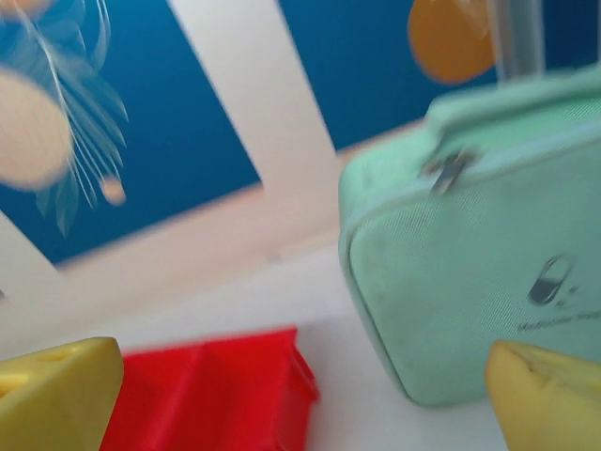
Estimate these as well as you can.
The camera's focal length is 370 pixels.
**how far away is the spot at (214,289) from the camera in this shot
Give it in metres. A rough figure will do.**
0.65 m

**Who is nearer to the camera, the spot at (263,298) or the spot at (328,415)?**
the spot at (328,415)

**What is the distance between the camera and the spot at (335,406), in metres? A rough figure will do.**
0.38 m

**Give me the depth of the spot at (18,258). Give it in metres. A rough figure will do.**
0.65 m

